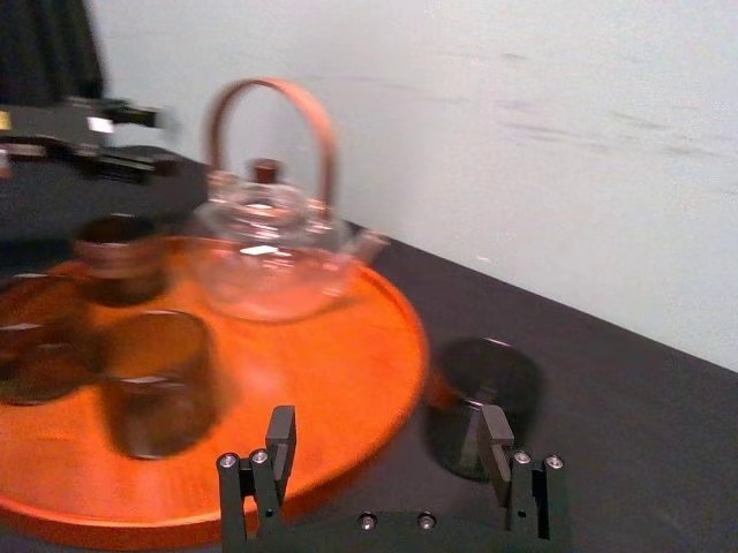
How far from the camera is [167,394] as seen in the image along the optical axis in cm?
23.7

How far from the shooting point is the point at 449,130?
494 millimetres

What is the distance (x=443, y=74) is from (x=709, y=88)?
0.238m

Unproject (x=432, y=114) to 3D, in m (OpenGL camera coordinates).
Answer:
(0.067, 0.187, -0.500)

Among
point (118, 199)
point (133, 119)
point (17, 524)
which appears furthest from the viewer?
point (118, 199)

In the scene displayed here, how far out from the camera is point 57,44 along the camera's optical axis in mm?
852

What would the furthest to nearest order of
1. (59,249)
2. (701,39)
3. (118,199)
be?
(118,199), (59,249), (701,39)

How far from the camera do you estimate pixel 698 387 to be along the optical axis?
0.360 meters

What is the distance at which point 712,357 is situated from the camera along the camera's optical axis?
403 mm

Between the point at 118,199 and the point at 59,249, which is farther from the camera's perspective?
the point at 118,199

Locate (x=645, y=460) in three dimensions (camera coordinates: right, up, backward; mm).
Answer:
(175, -113, -288)

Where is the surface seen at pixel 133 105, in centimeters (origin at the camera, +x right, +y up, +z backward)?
(-22.6, 16.9, -42.7)

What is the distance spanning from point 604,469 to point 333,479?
170 millimetres

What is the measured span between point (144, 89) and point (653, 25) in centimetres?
82.5

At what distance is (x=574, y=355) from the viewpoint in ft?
1.262

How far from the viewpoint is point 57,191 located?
2.017 feet

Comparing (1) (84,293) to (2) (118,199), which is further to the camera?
(2) (118,199)

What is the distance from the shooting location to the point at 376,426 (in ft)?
0.950

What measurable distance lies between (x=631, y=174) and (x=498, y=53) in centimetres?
17.0

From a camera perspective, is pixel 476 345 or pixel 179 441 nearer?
pixel 179 441

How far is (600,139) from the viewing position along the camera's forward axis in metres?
0.407

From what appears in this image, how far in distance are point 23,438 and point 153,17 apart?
755 mm

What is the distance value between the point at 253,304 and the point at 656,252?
0.357 meters
